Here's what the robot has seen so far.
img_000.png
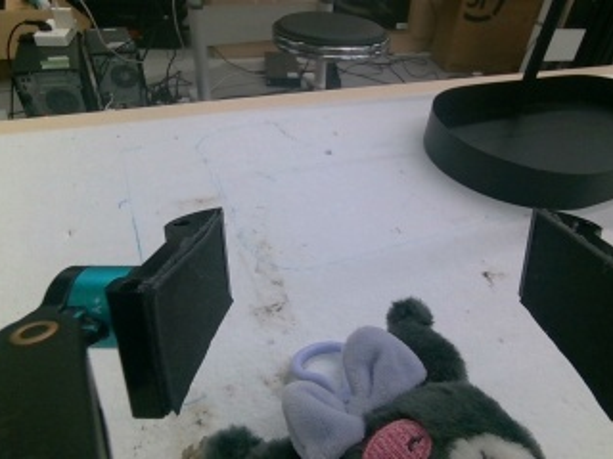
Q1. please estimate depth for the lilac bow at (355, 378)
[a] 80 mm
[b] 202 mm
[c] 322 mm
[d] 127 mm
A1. [d] 127 mm

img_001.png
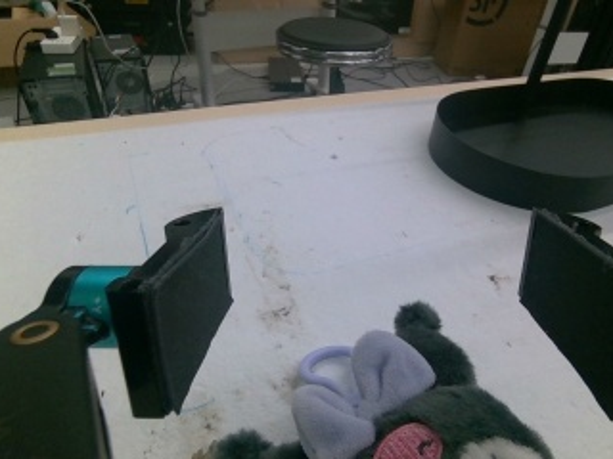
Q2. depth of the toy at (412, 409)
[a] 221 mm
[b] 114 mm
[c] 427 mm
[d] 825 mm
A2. [b] 114 mm

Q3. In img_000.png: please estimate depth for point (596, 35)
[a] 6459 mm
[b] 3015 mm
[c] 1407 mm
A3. [c] 1407 mm

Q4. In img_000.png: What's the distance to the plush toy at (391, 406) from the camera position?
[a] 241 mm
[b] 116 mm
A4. [b] 116 mm

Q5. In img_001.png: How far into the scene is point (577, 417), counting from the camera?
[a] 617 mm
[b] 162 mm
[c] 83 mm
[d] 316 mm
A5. [b] 162 mm

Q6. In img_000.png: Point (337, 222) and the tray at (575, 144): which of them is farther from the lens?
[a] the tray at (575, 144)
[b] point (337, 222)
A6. [a] the tray at (575, 144)

